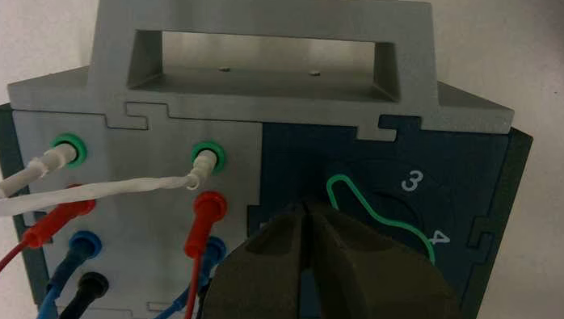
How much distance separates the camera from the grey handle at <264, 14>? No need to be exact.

Roughly 0.12 meters.

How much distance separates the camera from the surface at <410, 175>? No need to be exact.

Roughly 0.14 meters.

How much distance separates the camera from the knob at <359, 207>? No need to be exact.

Roughly 0.15 meters.

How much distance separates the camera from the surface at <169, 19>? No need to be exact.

Roughly 0.12 meters.

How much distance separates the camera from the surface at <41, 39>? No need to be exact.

Roughly 0.20 meters.

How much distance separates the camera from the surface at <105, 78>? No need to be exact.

Roughly 0.13 meters.

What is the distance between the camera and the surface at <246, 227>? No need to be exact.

About 0.15 meters from the camera.

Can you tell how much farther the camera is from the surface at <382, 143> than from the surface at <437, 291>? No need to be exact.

0.07 meters behind.

